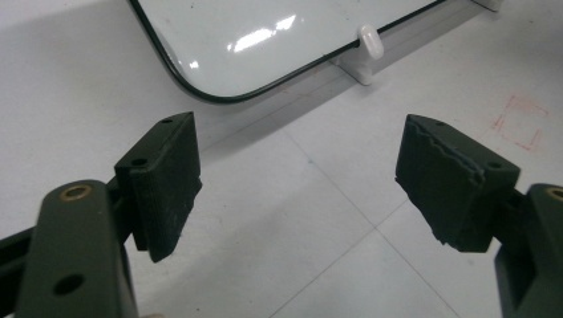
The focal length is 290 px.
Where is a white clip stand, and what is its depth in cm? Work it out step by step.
Position in the image: (356, 60)
Edge pixels: (350, 73), (379, 38)
Apparent size = sqrt((379 - 350)^2 + (73 - 38)^2) = 45 px
Physical size ≈ 2.9 cm
Distance from the camera = focal length * physical size / apparent size = 290 * 2.9 / 45 = 18.7 cm
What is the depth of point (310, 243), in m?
0.141
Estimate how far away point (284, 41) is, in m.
0.159
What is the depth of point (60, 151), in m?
0.163
